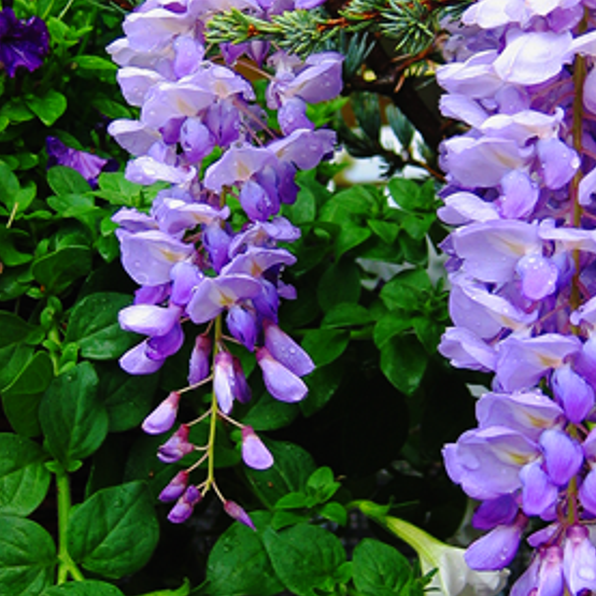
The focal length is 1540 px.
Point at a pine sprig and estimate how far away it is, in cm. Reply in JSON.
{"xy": [353, 20], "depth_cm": 61.6}
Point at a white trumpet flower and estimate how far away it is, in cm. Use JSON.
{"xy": [450, 571], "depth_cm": 70.6}
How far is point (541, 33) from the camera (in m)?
0.54
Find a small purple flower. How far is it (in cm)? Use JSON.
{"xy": [18, 41], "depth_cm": 77.7}
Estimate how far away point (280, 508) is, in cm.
69.9
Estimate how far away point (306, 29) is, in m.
0.59
